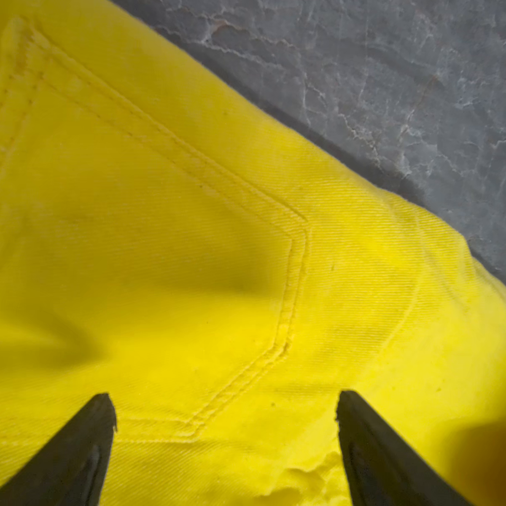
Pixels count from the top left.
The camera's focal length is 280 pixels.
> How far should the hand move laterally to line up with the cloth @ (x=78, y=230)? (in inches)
Left 1.9 inches
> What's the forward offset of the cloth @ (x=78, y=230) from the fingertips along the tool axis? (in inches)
Approx. 1.0 inches
